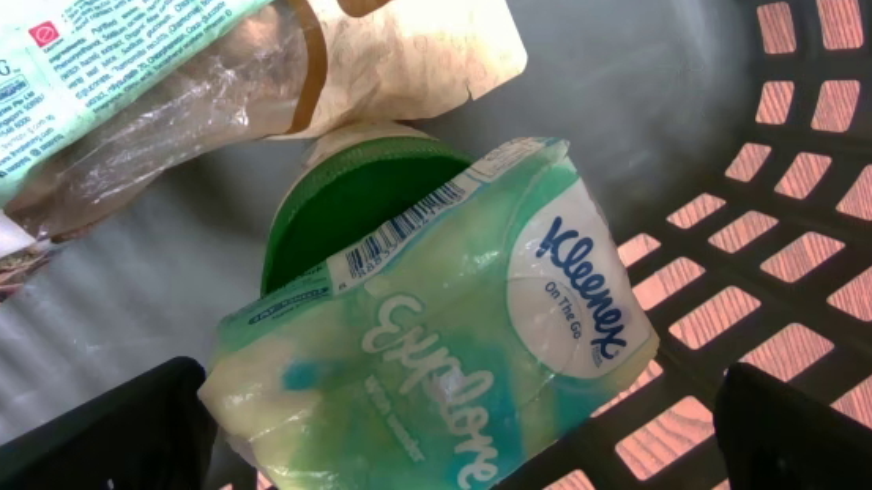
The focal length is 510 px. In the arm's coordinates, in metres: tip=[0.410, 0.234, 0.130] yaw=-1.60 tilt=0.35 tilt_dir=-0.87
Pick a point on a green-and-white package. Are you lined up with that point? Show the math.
Green-and-white package: pixel (447, 345)
Spot straight below the gripper: (449, 388)
Offset right in the image: about -0.003 m
Offset up in the image: about 0.013 m
Image right, in the arm's axes = (cos(yaw), sin(yaw)) = (cos(-1.60), sin(-1.60)) = (-0.029, -1.000)
Image up, in the arm's axes = (-sin(yaw), cos(yaw)) = (1.000, -0.029)
Move = offset right * image right + offset up * image up = -0.003 * (-0.029, -1.000) + 0.013 * (1.000, -0.029) = (0.013, 0.003) m
Goal = tip + move = (0.410, 0.234) + (0.013, 0.003) = (0.423, 0.237) m
Distance to move = sqrt(0.013^2 + 0.003^2) = 0.013 m
Lined up (within 0.02 m)? 0.013 < 0.02, so yes
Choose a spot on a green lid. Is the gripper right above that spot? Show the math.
Green lid: pixel (383, 174)
Spot straight below the gripper: (449, 388)
Offset right in the image: about -0.008 m
Offset up in the image: about 0.037 m
Image right, in the arm's axes = (cos(yaw), sin(yaw)) = (cos(-1.60), sin(-1.60)) = (-0.029, -1.000)
Image up, in the arm's axes = (-sin(yaw), cos(yaw)) = (1.000, -0.029)
Move = offset right * image right + offset up * image up = -0.008 * (-0.029, -1.000) + 0.037 * (1.000, -0.029) = (0.037, 0.007) m
Goal = tip + move = (0.410, 0.234) + (0.037, 0.007) = (0.447, 0.241) m
Distance to move = sqrt(0.037^2 + 0.007^2) = 0.038 m
Lined up (within 0.02 m)? 0.038 >= 0.02, so no
